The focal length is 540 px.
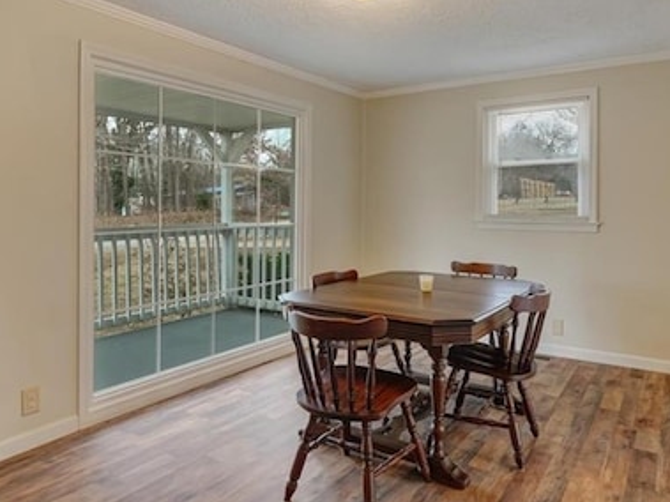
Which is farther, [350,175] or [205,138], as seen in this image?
[350,175]

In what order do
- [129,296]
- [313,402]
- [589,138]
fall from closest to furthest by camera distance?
[313,402] < [129,296] < [589,138]

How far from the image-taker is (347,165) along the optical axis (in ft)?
16.2

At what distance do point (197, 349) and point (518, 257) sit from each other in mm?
2577

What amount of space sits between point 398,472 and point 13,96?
98.2 inches

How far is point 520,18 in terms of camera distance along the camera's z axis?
3011 millimetres

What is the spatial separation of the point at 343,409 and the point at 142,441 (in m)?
1.27

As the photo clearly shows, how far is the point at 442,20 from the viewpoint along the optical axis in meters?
3.05

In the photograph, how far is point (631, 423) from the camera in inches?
119

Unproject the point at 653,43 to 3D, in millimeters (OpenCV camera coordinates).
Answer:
(2113, -1382, 3460)

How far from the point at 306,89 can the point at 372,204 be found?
1.29 metres

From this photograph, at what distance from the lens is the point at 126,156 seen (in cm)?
311

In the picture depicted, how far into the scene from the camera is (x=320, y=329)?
6.65ft

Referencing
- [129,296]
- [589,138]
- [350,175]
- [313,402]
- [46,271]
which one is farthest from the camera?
[350,175]

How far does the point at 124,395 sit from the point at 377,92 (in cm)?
334

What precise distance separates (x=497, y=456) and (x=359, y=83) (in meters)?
3.26

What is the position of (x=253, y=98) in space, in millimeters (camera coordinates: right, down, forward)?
(-598, -1134, 3895)

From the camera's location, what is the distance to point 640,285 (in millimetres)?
3907

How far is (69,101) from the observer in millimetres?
2739

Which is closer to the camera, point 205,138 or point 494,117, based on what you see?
point 205,138

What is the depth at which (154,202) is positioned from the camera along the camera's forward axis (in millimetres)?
3294

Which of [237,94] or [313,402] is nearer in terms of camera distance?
[313,402]

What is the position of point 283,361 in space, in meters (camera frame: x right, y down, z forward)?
(-0.39, 0.83, 4.21)
